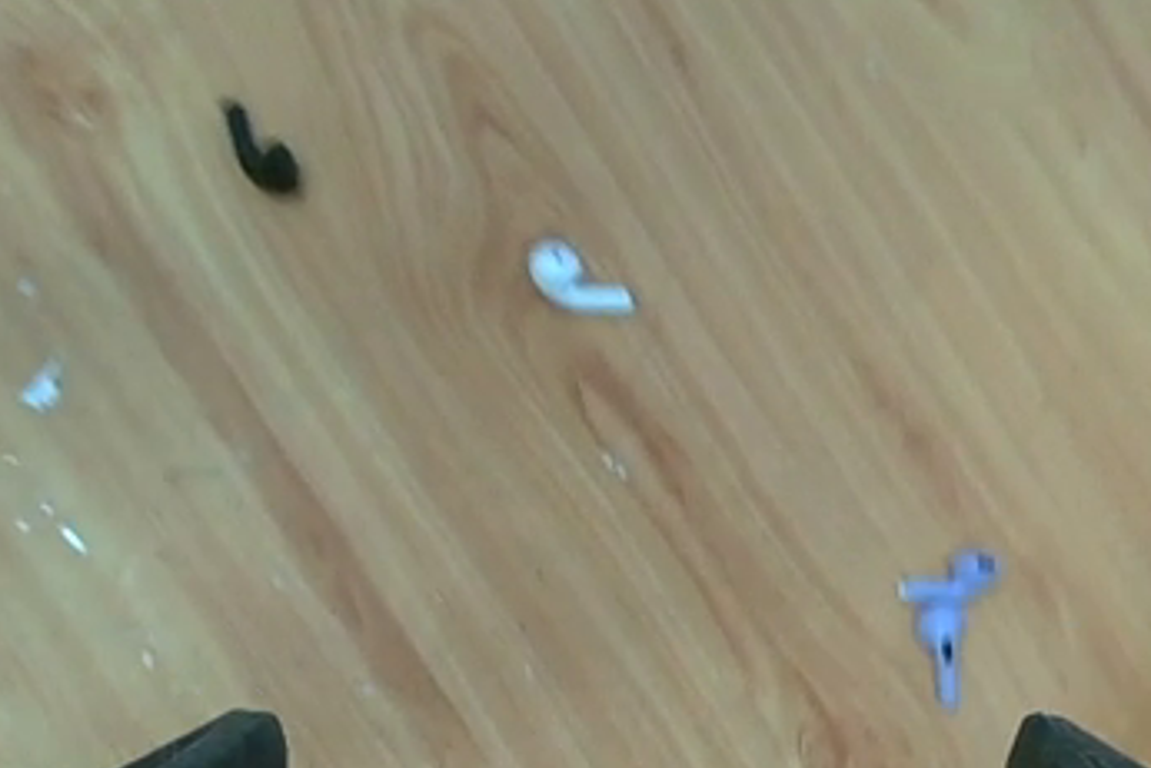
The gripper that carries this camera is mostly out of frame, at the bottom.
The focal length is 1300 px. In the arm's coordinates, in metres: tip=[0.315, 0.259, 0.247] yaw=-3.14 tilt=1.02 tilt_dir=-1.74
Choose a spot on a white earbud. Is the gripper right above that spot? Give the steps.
White earbud: at (557, 264)
Spot straight below the gripper: (461, 747)
Error right in the image ≈ 0.023 m
Error up in the image ≈ 0.143 m
Image right, in the arm's axes = (cos(yaw), sin(yaw)) = (cos(-3.14), sin(-3.14)) = (-1.000, -0.002)
Image up, in the arm's axes = (-sin(yaw), cos(yaw)) = (0.002, -1.000)
Move = error right · image right + error up · image up = 0.023 · (-1.000, -0.002) + 0.143 · (0.002, -1.000) = (-0.023, -0.143) m
Target = tip + move = (0.315, 0.259) + (-0.023, -0.143) = (0.292, 0.116) m
Length of the move = √((-0.023)² + (-0.143)²) = 0.145 m
Lined up (within 0.02 m)? 0.145 ≥ 0.02, so no
